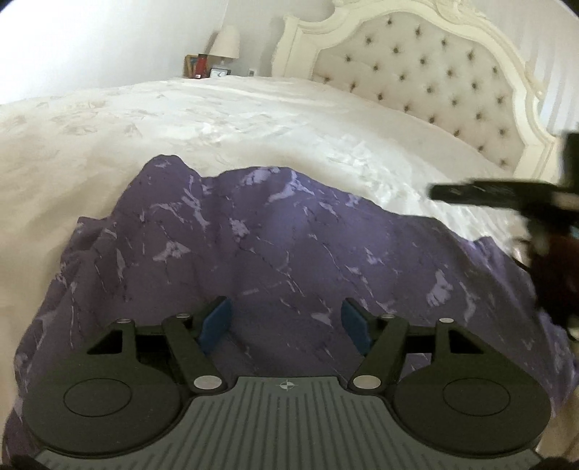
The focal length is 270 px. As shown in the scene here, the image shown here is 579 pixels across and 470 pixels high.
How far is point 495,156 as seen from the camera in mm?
1161

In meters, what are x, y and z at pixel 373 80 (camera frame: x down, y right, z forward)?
(-0.957, 0.523, 1.308)

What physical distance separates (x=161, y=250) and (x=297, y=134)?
0.500 meters

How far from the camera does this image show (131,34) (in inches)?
40.03

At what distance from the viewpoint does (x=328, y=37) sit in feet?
4.224

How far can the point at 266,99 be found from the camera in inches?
32.74

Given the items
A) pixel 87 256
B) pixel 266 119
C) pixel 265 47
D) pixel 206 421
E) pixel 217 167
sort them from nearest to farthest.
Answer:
pixel 206 421
pixel 87 256
pixel 217 167
pixel 266 119
pixel 265 47

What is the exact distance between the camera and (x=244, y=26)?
1507 mm

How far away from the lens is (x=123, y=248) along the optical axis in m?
0.148

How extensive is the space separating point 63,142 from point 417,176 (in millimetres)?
734

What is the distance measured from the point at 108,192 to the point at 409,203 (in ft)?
1.499

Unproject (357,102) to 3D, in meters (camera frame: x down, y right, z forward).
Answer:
(-0.711, 0.369, 1.188)

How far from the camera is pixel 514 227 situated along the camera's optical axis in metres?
0.511

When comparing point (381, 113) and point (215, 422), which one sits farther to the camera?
point (381, 113)

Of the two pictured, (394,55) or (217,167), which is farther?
(394,55)

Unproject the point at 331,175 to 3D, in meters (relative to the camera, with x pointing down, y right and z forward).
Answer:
(-0.116, 0.080, 0.437)

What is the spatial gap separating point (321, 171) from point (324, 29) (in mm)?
1467

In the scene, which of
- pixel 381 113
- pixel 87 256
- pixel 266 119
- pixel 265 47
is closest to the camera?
pixel 87 256

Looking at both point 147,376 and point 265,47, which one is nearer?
point 147,376

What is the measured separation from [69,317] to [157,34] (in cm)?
183.3

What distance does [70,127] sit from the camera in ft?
1.072

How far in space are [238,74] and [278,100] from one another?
1168mm

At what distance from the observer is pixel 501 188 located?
177mm
